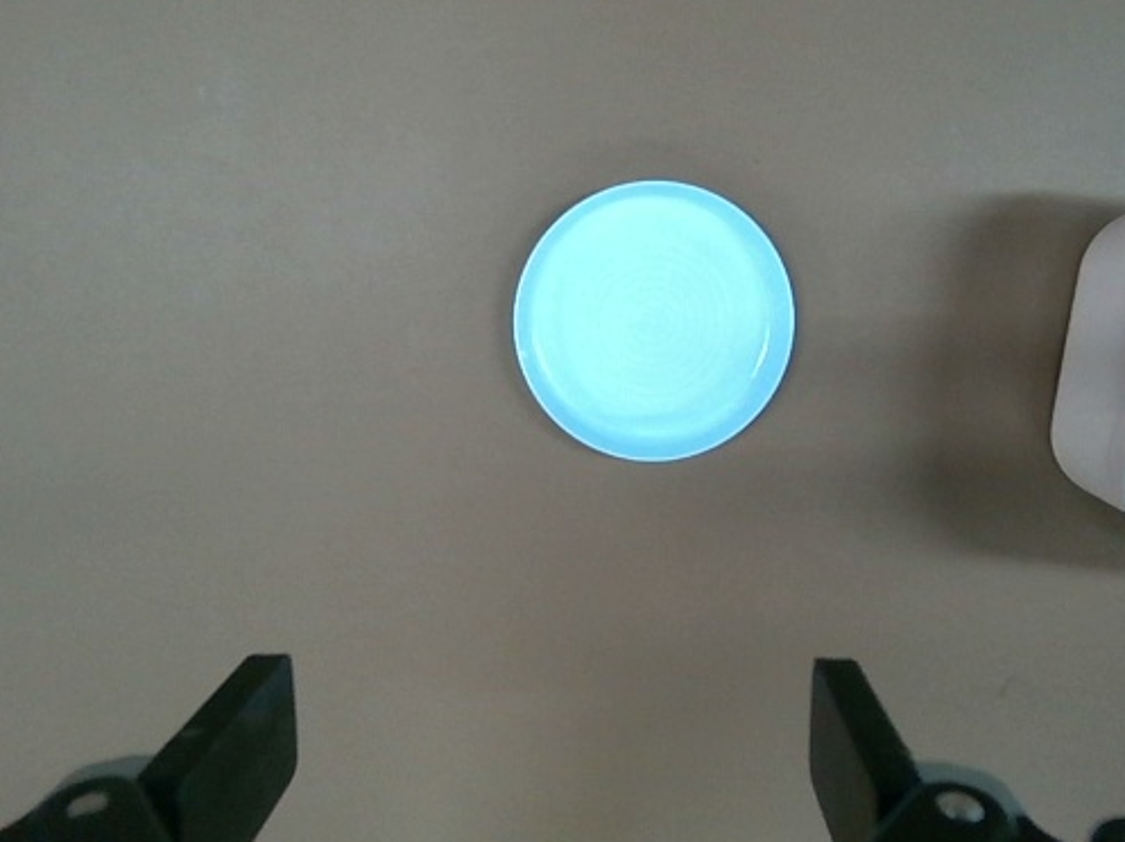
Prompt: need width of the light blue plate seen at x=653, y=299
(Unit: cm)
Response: 18.6 cm

